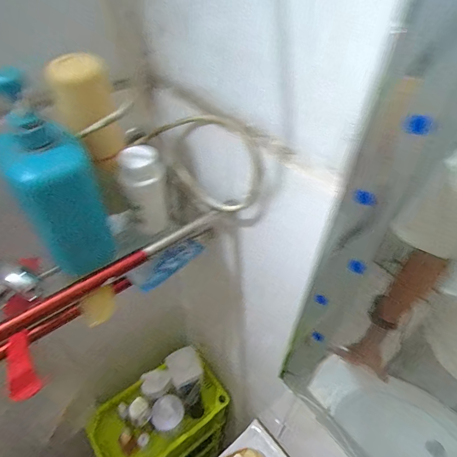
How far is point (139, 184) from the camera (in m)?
0.411
